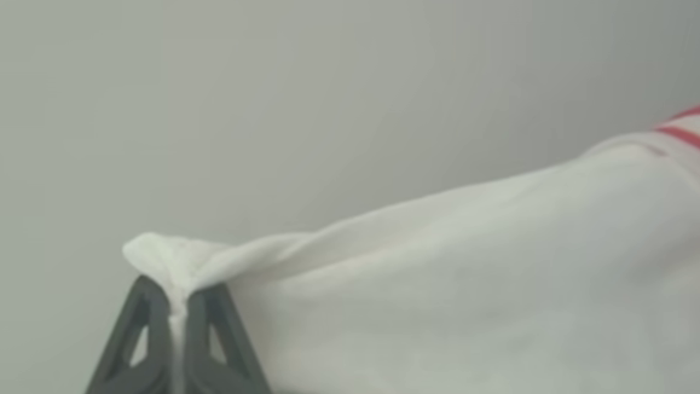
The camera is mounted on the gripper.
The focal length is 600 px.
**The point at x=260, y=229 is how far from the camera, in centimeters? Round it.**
About 54 centimeters.

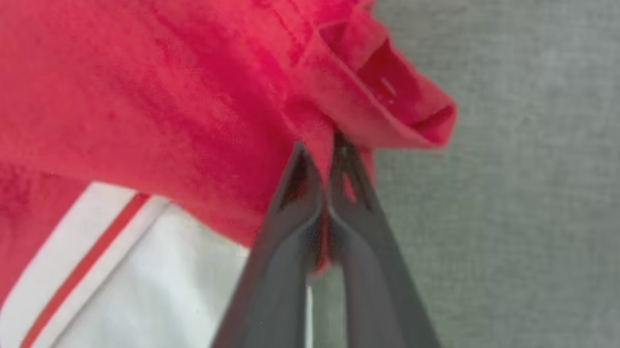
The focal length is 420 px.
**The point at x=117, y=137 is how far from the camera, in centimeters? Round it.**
About 12 centimeters.

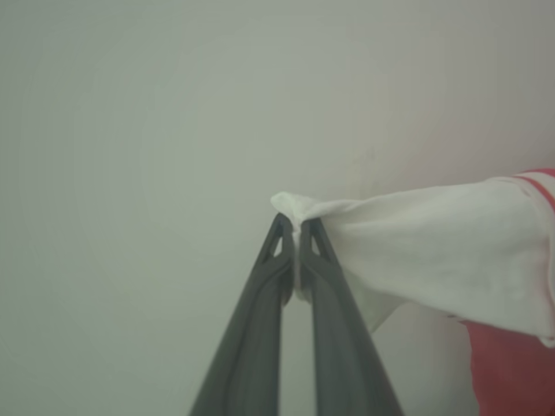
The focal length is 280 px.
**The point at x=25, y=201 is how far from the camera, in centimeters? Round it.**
About 31 centimeters.

